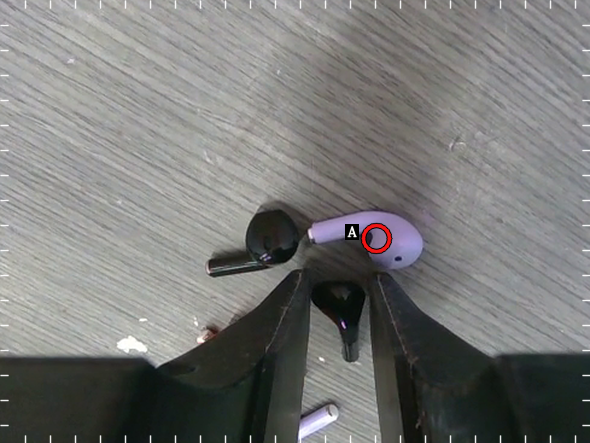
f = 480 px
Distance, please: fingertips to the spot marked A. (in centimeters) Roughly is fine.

2 centimeters

